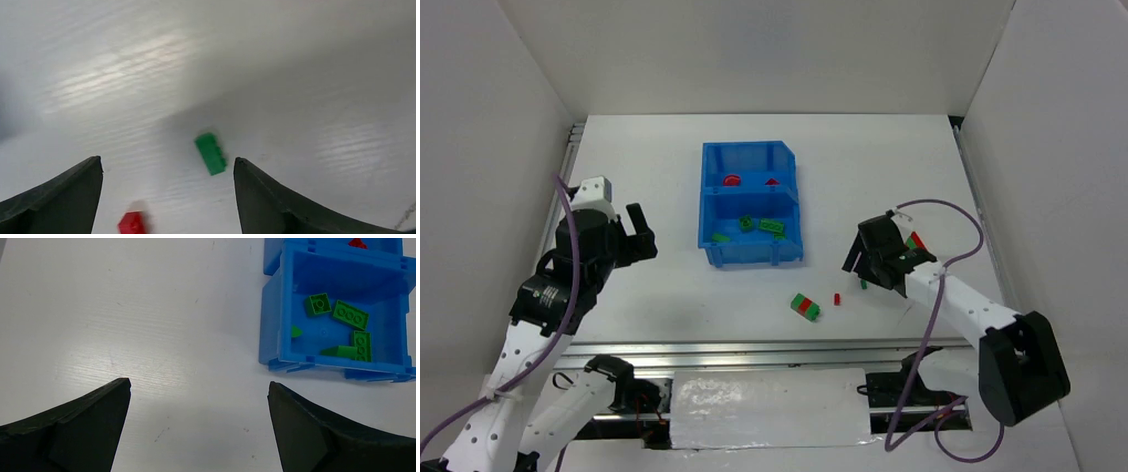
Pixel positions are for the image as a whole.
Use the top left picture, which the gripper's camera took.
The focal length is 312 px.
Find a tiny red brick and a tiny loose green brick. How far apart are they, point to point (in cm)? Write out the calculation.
Tiny red brick: pixel (132, 232), depth ≈ 20.5 cm
Tiny loose green brick: pixel (211, 154), depth ≈ 18.7 cm
Difference in the image plane ≈ 7.3 cm
Depth difference = 20.5 − 18.7 = 1.8 cm
Straight-line distance = √(difference in the image plane² + depth difference²) = √(7.3² + 1.8²) = 7.5 cm
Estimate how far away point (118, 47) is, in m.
0.19
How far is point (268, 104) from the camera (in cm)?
17.8
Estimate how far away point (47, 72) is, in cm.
20.4
